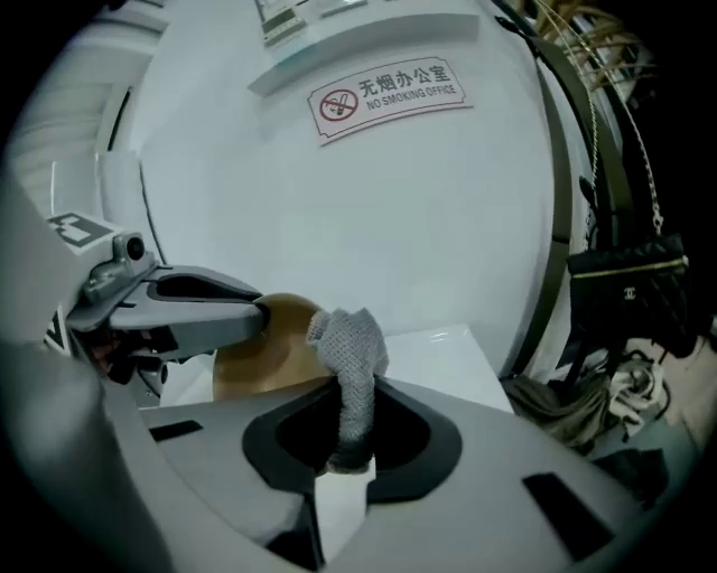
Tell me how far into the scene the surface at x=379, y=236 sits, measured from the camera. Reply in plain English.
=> From the viewpoint of this photo, the surface at x=379, y=236 is 26.6 cm away.
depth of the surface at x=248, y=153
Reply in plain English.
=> Looking through the camera, the surface at x=248, y=153 is about 24.4 cm away.
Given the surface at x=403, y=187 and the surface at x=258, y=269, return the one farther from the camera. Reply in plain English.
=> Of the pair the surface at x=403, y=187 and the surface at x=258, y=269, the one farther out is the surface at x=258, y=269.
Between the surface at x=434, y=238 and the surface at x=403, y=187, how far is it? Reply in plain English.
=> The real-world distance between the surface at x=403, y=187 and the surface at x=434, y=238 is approximately 9.2 cm.
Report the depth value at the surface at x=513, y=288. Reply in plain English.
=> The surface at x=513, y=288 sits 24.6 cm from the camera.
